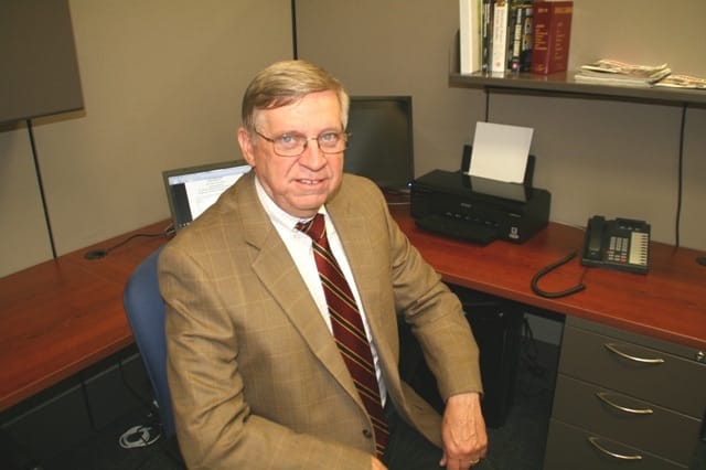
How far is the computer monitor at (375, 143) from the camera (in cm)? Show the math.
Opposite edges: (384, 95), (384, 189)
True span across the line of sight ≈ 37.3 cm
Apparent span = 189 - 95 = 94 px
Focal length ≈ 570 px
Distance = focal length × true span / apparent span = 570 × 37.3 / 94 = 226.2 cm
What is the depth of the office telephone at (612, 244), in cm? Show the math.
Opposite edges: (584, 238), (649, 247)
True span across the line of sight ≈ 20.8 cm
Apparent span = √((649 - 584)² + (247 - 238)²) = 66 px
Distance = focal length × true span / apparent span = 570 × 20.8 / 66 = 179.6 cm
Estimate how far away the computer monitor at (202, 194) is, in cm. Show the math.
Opposite edges: (164, 186), (250, 168)
True span across the line of sight ≈ 29.7 cm
Apparent span = √((250 - 164)² + (186 - 168)²) = 88 px
Distance = focal length × true span / apparent span = 570 × 29.7 / 88 = 192.4 cm
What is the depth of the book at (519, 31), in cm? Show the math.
Opposite edges: (521, 0), (517, 72)
True span across the line of sight ≈ 23.9 cm
Apparent span = √((521 - 517)² + (72 - 0)²) = 72 px
Distance = focal length × true span / apparent span = 570 × 23.9 / 72 = 189.2 cm
